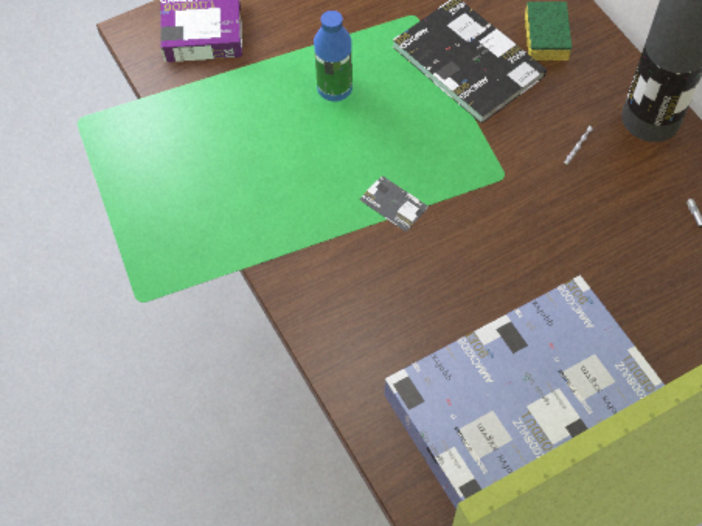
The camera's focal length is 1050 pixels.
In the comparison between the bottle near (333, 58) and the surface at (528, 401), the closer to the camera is the surface at (528, 401).
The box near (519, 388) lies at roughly 4.3 feet from the camera.
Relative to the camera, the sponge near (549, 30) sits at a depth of 5.4 feet.
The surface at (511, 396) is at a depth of 4.3 feet.
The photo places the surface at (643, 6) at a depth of 5.4 feet.
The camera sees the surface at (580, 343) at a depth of 4.4 feet.
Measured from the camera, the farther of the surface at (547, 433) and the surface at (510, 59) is the surface at (510, 59).
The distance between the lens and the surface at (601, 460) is 3.1 feet.
